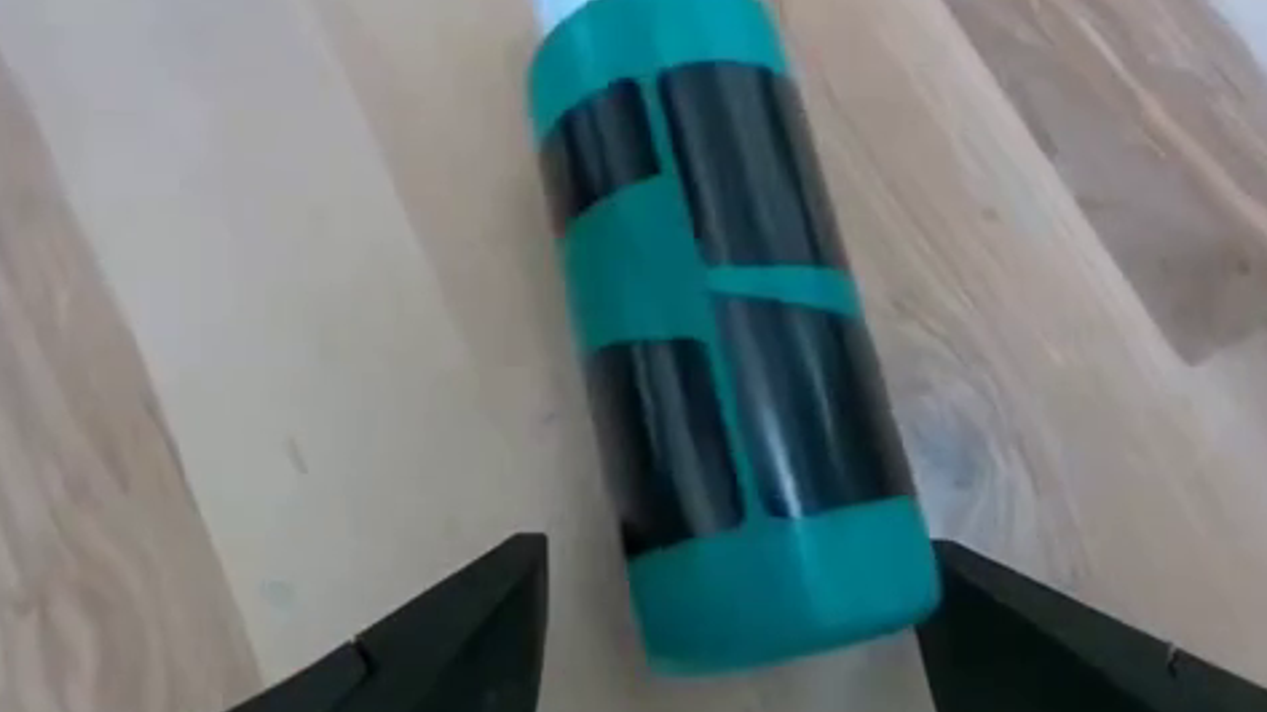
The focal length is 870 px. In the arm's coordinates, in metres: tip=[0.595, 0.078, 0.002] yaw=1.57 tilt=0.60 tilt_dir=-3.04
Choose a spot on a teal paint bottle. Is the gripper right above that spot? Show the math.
Teal paint bottle: at (716, 341)
Going straight down, the gripper lands at: (732, 575)
Error right in the image ≈ -0.001 m
Error up in the image ≈ 0.021 m
Image right, in the arm's axes = (cos(yaw), sin(yaw)) = (cos(1.57), sin(1.57)) = (0.001, 1.000)
Image up, in the arm's axes = (-sin(yaw), cos(yaw)) = (-1.000, 0.001)
Move = error right × image right + error up × image up = -0.001 × (0.001, 1.000) + 0.021 × (-1.000, 0.001) = (-0.021, -0.001) m
Goal = tip + move = (0.595, 0.078) + (-0.021, -0.001) = (0.574, 0.077) m
Distance to move = √((-0.021)² + (-0.001)²) = 0.021 m
Lined up (within 0.02 m)? 0.021 ≥ 0.02, so no
